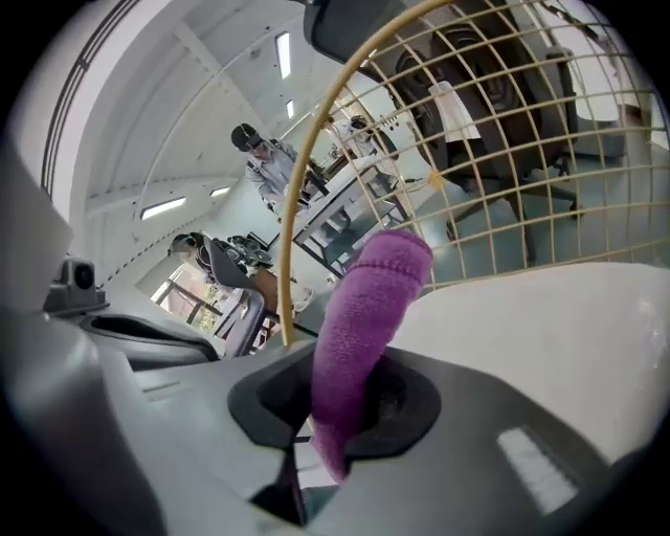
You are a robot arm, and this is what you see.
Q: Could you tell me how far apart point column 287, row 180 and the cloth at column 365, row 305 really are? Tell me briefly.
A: Estimated: 1.259m.
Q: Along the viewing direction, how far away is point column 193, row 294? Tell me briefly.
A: I'd say 2.939m.
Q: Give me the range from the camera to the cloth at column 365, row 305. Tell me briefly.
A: Maybe 0.072m.
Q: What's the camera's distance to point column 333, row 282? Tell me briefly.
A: It's roughly 1.612m from the lens.
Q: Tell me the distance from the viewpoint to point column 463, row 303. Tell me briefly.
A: The camera is 0.142m from point column 463, row 303.
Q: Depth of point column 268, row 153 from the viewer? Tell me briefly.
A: Around 0.937m.
